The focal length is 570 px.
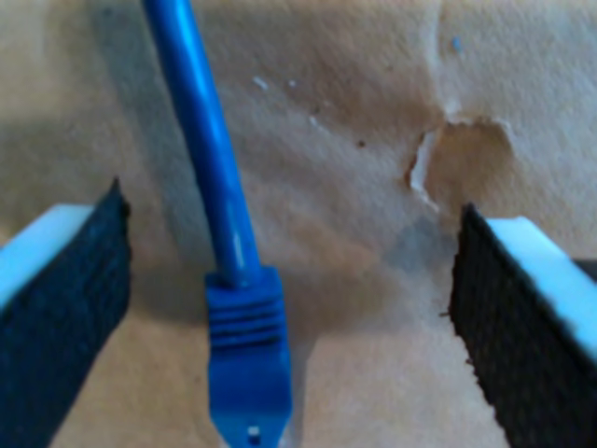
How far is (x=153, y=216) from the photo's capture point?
100 millimetres

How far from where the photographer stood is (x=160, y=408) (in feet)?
0.362

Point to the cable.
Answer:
(210, 167)

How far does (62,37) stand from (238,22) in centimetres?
2.8

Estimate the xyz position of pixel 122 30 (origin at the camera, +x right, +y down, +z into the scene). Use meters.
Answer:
(-0.029, -0.031, 0.091)

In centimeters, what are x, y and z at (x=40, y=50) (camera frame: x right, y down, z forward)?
(-4.2, -2.7, 9.1)

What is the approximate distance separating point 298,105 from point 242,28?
0.015 meters

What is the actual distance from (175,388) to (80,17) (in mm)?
68

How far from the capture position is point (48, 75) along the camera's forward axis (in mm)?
92

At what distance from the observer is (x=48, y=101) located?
0.307 ft

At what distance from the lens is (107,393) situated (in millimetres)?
109

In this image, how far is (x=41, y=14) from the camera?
9.0 cm

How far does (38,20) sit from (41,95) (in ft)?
0.038

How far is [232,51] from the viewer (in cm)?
9.2

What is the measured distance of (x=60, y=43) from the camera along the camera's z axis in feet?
0.299
